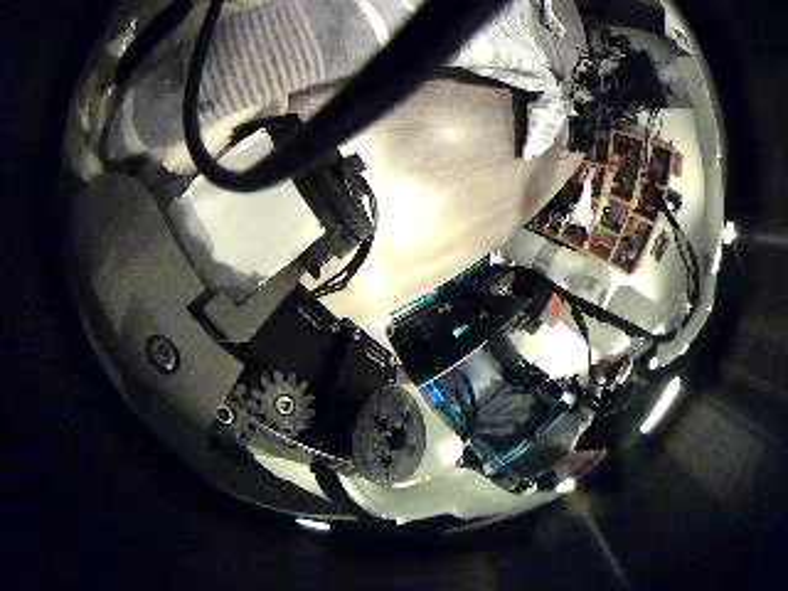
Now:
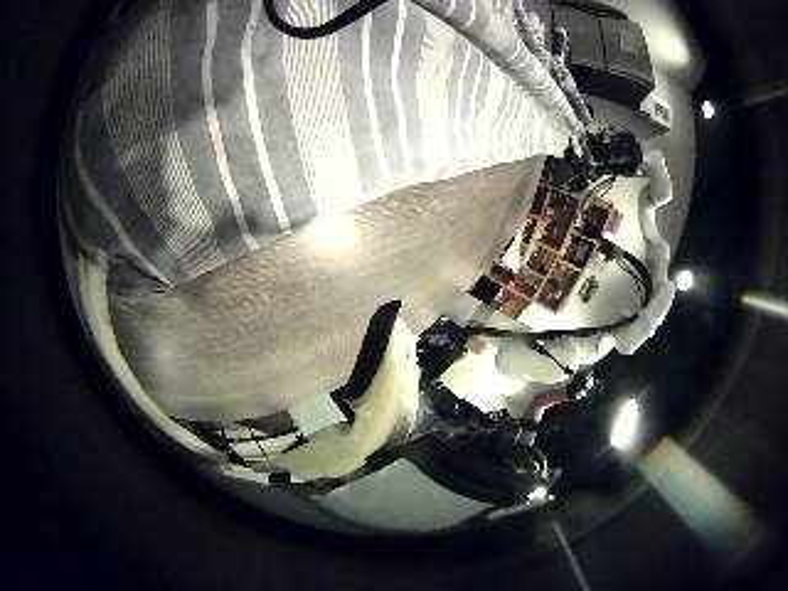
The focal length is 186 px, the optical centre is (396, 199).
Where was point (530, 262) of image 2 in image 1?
[604, 218]
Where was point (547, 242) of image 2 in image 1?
[618, 194]
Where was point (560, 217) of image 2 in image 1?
[626, 164]
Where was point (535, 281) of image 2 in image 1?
[609, 241]
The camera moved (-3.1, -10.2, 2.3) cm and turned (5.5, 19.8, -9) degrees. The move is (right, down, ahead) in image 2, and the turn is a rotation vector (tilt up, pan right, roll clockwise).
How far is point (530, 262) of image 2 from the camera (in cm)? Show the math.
In image 1: (604, 218)
Lens distortion: too large to triangulate
Depth by eye ~ 203.2 cm
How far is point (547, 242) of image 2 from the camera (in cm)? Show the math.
In image 1: (618, 194)
Lens distortion: too large to triangulate
Depth by eye ~ 183.9 cm
